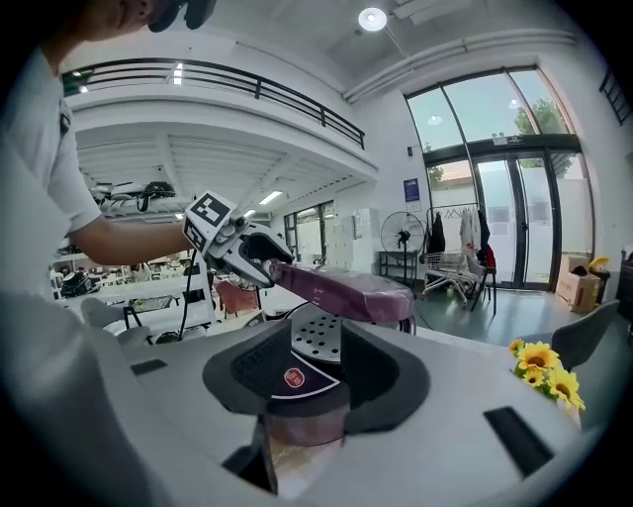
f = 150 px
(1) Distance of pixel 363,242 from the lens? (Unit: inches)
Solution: 125.2in.
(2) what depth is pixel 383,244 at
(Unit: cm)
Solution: Roughly 319.0cm.
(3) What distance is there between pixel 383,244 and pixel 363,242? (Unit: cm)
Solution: approx 47.1cm
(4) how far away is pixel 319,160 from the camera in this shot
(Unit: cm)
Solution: The depth is 229.8cm.
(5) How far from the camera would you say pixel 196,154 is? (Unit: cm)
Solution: Estimated at 178.0cm.
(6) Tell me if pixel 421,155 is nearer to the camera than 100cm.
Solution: no
